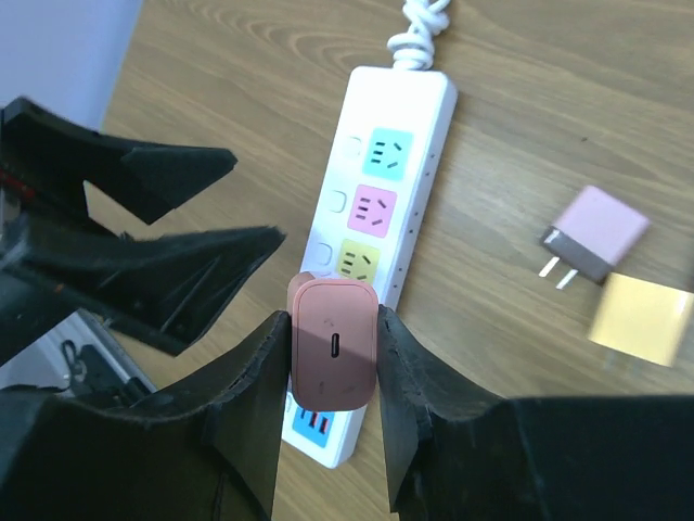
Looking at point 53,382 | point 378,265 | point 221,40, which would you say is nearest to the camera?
point 378,265

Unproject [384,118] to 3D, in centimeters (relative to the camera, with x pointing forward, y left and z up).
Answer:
(30.8, -2.6, 10.4)

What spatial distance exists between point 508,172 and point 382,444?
226 mm

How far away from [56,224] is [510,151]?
27.8 cm

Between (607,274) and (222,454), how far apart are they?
24.5 centimetres

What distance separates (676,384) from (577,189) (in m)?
0.13

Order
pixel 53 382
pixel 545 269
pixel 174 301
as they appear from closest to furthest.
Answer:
1. pixel 174 301
2. pixel 545 269
3. pixel 53 382

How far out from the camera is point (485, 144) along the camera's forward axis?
30.2 centimetres

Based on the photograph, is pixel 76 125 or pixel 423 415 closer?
pixel 423 415

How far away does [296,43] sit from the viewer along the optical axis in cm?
38.9

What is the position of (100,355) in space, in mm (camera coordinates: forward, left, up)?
(527, 309, -114)

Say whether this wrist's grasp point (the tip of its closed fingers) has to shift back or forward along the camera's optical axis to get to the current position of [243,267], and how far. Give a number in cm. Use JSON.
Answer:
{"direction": "forward", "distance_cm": 8.5}

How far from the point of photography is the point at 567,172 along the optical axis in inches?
10.82

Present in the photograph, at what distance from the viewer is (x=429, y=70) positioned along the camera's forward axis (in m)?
0.32

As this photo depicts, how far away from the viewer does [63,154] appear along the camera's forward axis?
0.24 metres

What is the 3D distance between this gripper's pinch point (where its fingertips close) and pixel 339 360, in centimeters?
1.8

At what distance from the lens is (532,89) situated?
287 mm

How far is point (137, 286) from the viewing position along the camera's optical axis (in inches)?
7.93

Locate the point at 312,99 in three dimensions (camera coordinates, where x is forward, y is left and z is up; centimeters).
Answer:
(37.9, 3.2, 14.6)

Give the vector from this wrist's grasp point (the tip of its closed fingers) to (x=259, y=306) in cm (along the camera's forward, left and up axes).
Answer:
(25.5, 7.9, -2.1)

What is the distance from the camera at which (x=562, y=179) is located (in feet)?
0.91

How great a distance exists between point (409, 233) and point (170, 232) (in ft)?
0.95

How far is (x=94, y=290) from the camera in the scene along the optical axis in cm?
18.8

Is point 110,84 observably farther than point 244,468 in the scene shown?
Yes

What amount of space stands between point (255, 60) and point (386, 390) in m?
0.40

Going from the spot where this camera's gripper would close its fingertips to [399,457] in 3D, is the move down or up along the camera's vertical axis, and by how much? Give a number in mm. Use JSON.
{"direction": "down", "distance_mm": 19}

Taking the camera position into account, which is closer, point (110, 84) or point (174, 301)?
point (174, 301)
